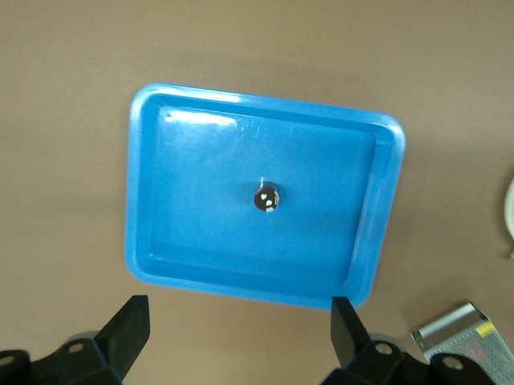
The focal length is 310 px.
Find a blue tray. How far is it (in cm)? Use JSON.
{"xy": [204, 147], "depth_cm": 40.8}
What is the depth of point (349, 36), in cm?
37.3
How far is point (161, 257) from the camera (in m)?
0.45
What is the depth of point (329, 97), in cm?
39.0
